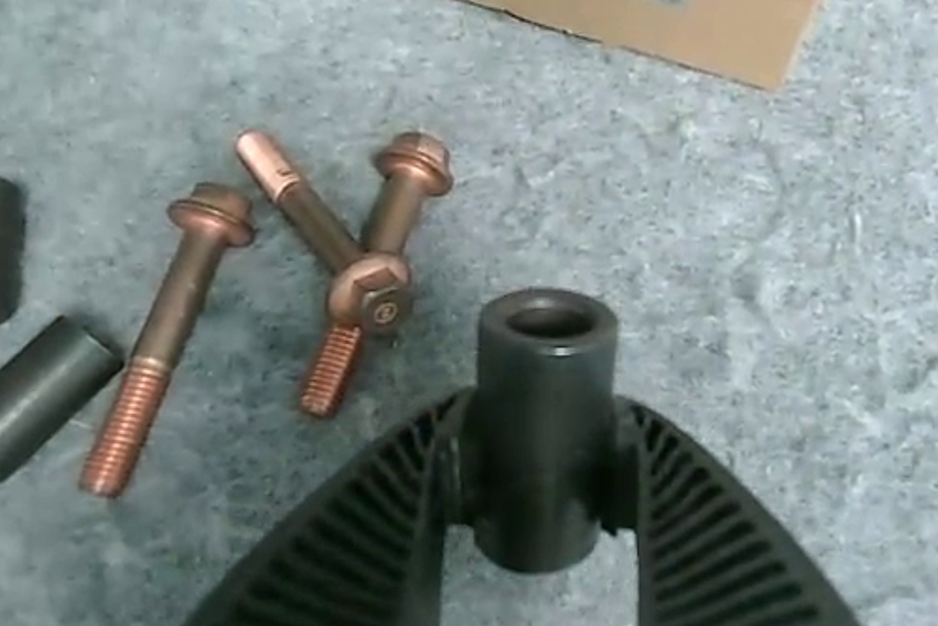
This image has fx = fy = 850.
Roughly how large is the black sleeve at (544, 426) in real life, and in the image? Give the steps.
Physical size: about 4.1 cm
Endpoints: (544, 288), (544, 572)
Size in the image = 572 - 288 = 284 px
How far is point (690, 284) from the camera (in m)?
0.216
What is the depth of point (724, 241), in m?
0.223
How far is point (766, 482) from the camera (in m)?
0.190
